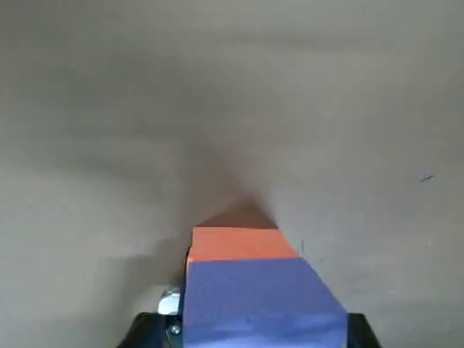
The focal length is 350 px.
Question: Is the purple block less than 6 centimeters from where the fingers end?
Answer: Yes

